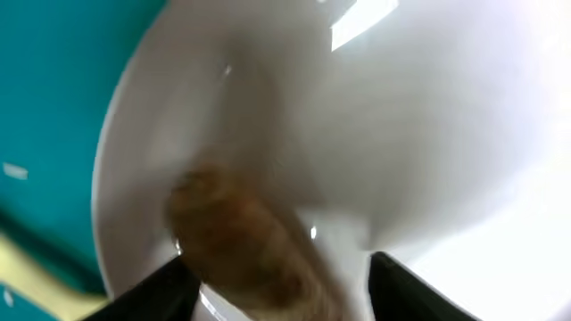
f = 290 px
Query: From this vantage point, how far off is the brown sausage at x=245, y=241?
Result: about 8.5 centimeters
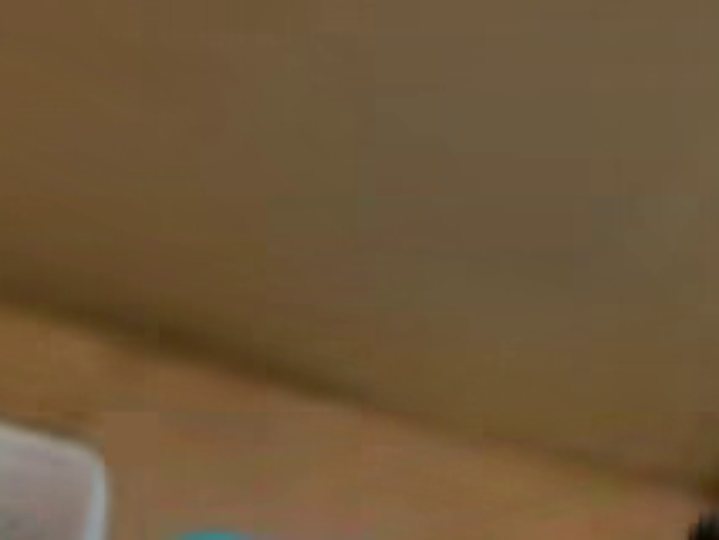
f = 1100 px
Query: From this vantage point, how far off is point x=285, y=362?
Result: about 72.8 centimeters
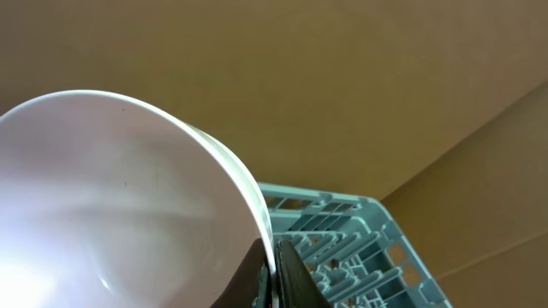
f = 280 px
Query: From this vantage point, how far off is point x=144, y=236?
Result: about 14.4 centimeters
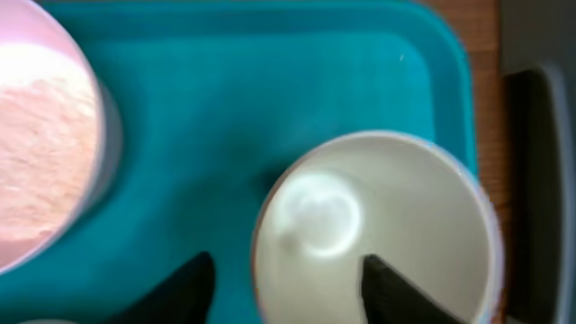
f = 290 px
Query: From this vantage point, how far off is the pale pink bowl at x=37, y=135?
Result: about 14.4 centimeters
